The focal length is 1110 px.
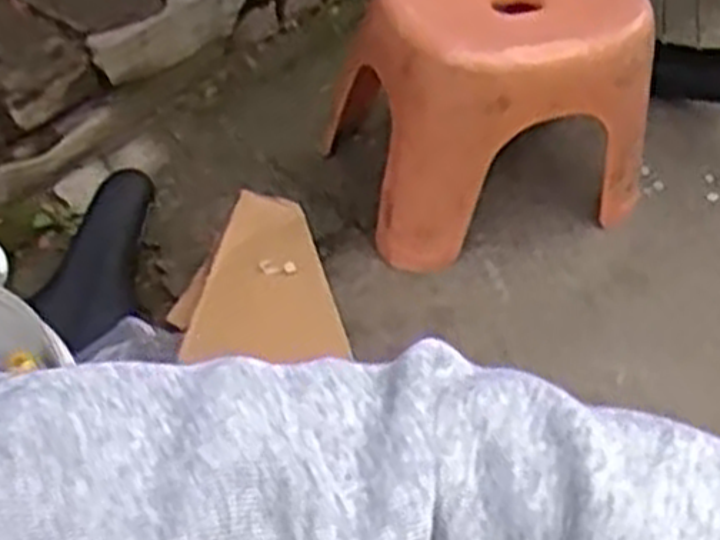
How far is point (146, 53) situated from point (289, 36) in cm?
25.6

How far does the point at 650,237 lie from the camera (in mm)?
1272

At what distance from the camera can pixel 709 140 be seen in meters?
1.39

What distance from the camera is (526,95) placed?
3.589ft

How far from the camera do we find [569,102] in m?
1.11

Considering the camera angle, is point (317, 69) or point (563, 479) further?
point (317, 69)

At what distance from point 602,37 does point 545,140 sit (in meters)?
0.22

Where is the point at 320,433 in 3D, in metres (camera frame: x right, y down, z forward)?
(-0.009, 0.038, 0.260)

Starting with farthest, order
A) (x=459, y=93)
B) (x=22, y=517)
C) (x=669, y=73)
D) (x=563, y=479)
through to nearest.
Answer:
(x=669, y=73) > (x=459, y=93) > (x=563, y=479) > (x=22, y=517)

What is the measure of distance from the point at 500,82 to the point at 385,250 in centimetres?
24.2

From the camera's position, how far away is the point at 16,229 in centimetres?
125.3

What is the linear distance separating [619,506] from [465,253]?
977 mm

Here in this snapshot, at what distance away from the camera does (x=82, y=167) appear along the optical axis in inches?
50.84

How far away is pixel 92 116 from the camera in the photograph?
1283 mm

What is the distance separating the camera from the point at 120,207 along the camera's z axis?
110.7cm

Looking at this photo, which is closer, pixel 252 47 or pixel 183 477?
pixel 183 477

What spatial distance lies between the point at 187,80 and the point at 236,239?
333 mm

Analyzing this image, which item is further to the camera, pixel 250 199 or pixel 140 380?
pixel 250 199

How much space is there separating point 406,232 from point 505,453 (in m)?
0.95

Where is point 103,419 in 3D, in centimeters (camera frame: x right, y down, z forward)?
(-5.7, 3.3, 24.7)

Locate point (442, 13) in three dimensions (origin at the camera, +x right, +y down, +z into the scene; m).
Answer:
(0.082, -0.253, 1.115)

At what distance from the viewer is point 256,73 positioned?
4.750 ft

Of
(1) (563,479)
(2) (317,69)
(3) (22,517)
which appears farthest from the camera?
(2) (317,69)
